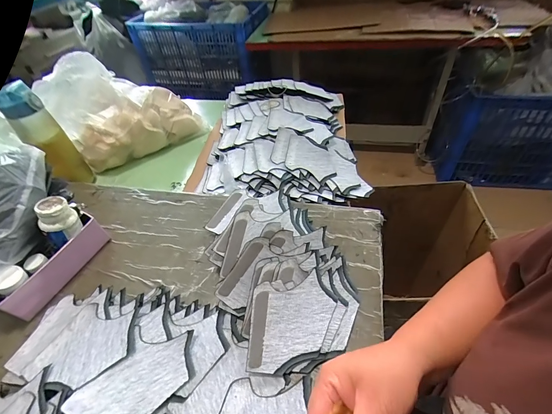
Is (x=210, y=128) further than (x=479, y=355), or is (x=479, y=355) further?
(x=210, y=128)

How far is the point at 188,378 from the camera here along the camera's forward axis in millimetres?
342

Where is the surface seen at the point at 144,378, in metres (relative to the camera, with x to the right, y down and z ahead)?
(-0.156, 0.204, 0.340)

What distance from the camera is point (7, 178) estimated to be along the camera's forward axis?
406 millimetres

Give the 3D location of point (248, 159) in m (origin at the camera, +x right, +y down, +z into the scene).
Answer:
(-0.060, -0.105, 0.637)

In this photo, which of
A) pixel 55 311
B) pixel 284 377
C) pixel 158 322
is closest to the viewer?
pixel 284 377

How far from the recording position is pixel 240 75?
4.907 ft

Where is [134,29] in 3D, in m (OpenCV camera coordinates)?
(-0.686, -0.858, 1.380)

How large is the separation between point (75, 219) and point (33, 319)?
158 mm

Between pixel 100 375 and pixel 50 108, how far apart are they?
60.4 cm

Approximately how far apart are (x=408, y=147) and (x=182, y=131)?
1.59m

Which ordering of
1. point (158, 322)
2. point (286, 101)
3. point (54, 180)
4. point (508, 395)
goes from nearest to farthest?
point (508, 395), point (158, 322), point (54, 180), point (286, 101)

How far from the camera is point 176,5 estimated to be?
4.686ft

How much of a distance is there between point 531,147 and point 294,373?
162.5cm

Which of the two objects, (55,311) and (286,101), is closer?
(55,311)

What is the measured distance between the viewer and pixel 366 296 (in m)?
0.40

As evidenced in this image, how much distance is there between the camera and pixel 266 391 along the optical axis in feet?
1.09

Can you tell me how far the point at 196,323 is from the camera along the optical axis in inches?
15.12

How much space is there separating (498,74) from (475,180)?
559 millimetres

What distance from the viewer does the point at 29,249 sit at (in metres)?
0.42

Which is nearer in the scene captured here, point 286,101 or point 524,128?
point 286,101

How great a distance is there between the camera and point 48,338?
0.39 m

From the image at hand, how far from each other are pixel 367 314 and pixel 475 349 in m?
0.14
